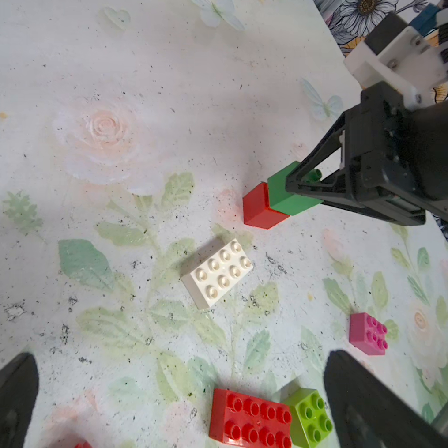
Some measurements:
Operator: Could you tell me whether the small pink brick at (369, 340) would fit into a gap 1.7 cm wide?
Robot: no
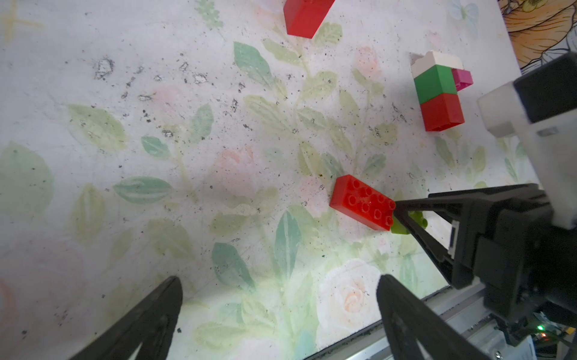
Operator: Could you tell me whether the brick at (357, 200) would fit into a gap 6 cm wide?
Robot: yes
